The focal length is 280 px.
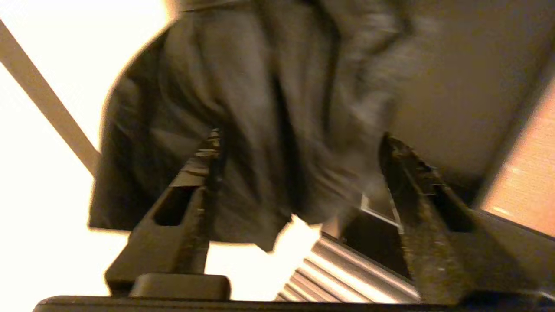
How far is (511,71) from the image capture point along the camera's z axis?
0.964 feet

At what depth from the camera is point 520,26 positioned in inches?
10.51

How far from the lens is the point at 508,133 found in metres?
0.335
